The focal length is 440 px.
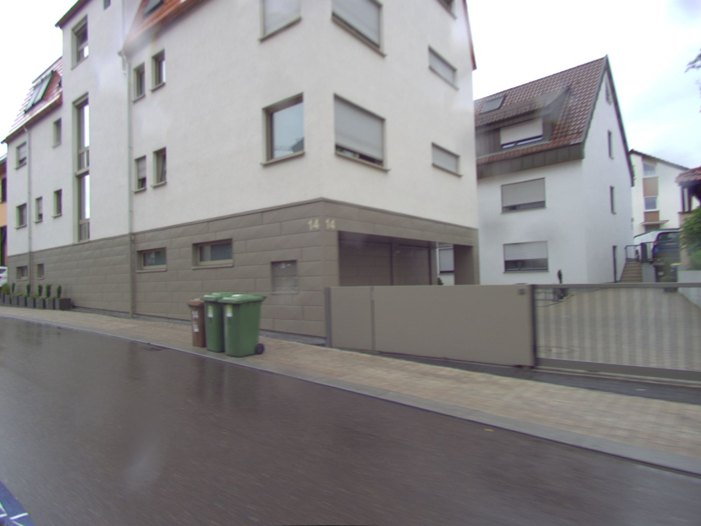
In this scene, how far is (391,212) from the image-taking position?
35.7 ft

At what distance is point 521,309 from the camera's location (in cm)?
652

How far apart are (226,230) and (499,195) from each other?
50.5 feet

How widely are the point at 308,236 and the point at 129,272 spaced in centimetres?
752

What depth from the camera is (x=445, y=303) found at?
23.7ft

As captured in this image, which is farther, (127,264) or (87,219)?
(87,219)

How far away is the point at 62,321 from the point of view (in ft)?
43.3

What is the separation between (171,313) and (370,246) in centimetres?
600

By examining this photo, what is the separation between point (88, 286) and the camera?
15419 mm

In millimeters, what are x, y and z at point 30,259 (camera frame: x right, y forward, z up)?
(-14562, 19236, 148)

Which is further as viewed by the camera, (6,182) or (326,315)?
(6,182)

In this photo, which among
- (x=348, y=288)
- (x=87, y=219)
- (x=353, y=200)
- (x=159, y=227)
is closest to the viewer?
(x=348, y=288)

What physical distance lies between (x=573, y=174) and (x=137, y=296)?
18.1 metres

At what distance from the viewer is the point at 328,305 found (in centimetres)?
873

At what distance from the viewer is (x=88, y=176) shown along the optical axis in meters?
15.4

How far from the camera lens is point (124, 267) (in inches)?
546

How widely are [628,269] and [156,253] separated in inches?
912

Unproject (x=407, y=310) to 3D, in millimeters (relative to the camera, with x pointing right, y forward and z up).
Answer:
(980, 7639, -794)

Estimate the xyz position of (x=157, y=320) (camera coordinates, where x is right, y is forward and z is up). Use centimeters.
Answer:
(-570, 1265, -165)

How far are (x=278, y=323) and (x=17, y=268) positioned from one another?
59.1 feet

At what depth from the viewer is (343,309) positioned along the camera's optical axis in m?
8.48

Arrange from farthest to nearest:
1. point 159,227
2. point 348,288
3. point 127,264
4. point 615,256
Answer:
point 615,256 → point 127,264 → point 159,227 → point 348,288

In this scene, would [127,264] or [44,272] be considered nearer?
[127,264]
